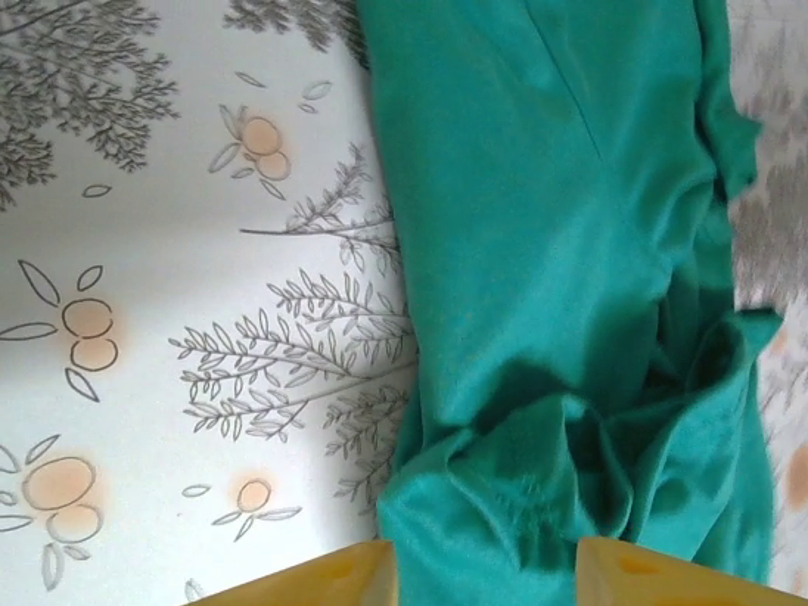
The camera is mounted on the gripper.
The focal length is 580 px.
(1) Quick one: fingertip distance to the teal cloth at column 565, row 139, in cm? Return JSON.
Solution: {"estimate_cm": 13.9}
